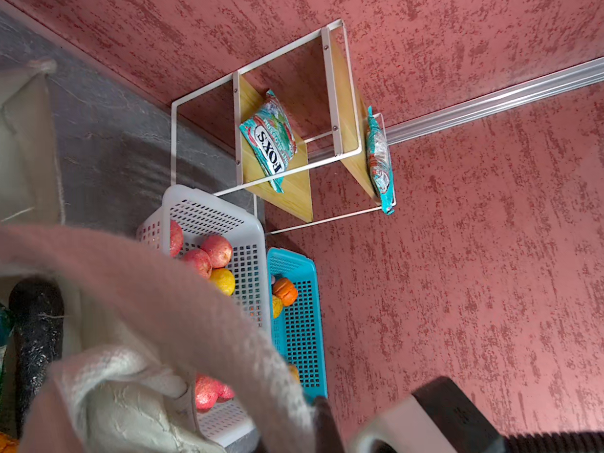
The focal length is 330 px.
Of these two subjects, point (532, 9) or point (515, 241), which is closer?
point (532, 9)

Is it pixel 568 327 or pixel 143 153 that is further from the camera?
pixel 568 327

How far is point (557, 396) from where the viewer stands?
2.154ft

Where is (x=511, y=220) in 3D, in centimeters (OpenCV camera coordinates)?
(46.2, -1.3, 73.7)

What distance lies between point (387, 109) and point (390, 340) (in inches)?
20.28

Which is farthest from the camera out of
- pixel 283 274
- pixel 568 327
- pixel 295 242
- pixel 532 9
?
pixel 295 242

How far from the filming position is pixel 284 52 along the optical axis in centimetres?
55.2

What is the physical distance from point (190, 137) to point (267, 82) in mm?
196

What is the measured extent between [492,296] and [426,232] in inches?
7.44

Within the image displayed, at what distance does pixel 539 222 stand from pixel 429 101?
1.122 ft

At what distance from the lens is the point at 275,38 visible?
52.9 centimetres

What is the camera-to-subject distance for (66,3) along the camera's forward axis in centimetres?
43.4

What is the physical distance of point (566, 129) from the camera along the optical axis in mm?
722

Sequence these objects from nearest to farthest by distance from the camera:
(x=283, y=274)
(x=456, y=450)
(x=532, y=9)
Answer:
(x=456, y=450) < (x=532, y=9) < (x=283, y=274)

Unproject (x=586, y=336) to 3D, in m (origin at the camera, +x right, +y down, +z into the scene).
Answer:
(0.557, 0.203, 0.654)

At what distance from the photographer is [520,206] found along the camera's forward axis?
0.734 metres

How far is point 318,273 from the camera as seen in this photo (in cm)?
90.6

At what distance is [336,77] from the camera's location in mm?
498

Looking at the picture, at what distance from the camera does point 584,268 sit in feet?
2.205

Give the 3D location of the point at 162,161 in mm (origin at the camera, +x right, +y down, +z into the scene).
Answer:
(-257, -112, 603)

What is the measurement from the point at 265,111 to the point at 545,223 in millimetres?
624

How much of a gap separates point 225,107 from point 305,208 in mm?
267

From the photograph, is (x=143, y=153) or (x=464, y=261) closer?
(x=143, y=153)
